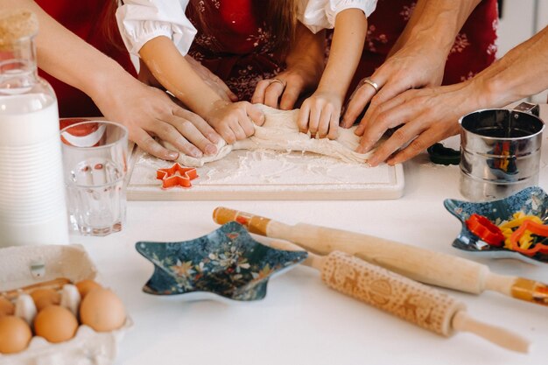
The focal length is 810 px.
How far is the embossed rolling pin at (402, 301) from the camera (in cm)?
93.2
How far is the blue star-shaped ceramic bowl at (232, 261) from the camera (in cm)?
102.0
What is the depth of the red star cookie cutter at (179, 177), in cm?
128.2
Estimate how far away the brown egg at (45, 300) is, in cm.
86.5
